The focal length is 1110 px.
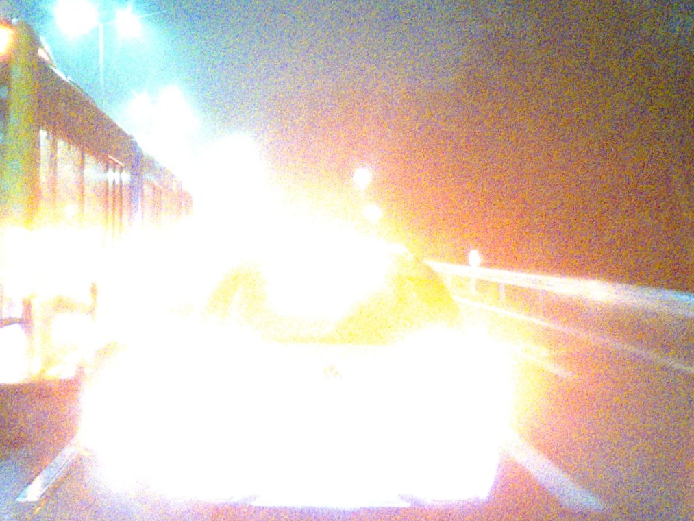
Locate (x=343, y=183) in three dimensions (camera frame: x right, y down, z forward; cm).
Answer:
(-2, -34, 511)

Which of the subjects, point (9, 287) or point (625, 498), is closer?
point (625, 498)

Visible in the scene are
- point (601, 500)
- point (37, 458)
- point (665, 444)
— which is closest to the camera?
point (601, 500)

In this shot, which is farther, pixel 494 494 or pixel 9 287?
pixel 9 287

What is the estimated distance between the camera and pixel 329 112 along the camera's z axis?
5.25 metres

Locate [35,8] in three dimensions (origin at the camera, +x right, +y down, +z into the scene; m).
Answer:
(-2.30, -1.77, 8.05)

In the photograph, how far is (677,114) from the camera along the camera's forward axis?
90.5 ft

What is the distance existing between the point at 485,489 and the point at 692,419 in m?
5.25

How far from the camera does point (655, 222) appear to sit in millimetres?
26962

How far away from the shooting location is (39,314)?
8.15m

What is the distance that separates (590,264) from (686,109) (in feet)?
17.7

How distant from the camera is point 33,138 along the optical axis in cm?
802

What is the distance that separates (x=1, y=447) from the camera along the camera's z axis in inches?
312

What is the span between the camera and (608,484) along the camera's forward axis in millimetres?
7161

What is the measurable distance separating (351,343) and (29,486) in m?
2.89

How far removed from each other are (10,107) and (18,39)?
0.48 meters

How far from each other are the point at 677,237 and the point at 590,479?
22.1m

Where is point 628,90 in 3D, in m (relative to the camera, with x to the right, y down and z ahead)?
(6.35, -3.64, 25.20)

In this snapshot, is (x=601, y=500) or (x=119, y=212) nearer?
(x=601, y=500)

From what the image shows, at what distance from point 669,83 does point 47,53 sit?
2234 centimetres

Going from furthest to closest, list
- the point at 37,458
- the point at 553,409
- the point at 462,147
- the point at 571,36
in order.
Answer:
1. the point at 462,147
2. the point at 571,36
3. the point at 553,409
4. the point at 37,458

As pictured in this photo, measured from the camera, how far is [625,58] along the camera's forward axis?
27498mm

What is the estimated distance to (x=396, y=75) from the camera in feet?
16.7
